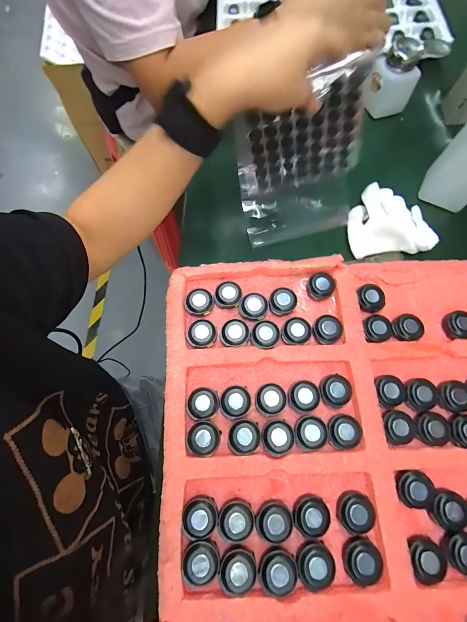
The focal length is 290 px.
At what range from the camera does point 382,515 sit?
0.786 feet

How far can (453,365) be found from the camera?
29.2 centimetres

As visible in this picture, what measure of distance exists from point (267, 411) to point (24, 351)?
0.643 feet

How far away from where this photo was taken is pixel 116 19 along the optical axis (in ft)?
1.182

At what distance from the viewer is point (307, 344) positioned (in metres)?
0.293

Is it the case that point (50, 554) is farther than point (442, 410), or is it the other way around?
point (442, 410)

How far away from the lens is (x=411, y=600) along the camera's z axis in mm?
222

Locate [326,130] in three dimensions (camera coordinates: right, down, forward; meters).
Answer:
(0.098, -0.190, 0.305)

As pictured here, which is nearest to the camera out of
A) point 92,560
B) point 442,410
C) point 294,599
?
point 92,560

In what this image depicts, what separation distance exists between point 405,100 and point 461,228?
0.202 meters

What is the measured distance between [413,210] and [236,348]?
26.7 centimetres

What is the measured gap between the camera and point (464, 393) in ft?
0.887

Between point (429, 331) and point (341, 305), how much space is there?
9.4 cm

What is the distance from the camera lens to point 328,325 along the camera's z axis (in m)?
0.293

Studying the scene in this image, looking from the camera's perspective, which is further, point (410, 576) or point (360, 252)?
point (360, 252)

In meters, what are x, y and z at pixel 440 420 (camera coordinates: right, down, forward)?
(0.189, 0.101, 0.265)

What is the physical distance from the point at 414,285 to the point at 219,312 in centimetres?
21.8

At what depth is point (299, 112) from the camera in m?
0.286

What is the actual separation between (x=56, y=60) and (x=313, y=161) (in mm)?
1231

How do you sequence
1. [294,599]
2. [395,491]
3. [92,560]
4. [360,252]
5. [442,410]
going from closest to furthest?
[92,560]
[294,599]
[395,491]
[442,410]
[360,252]

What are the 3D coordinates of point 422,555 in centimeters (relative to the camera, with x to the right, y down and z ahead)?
(15.0, 19.4, 23.0)

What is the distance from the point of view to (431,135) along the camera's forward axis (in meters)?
0.431

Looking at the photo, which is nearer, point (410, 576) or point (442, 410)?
point (410, 576)
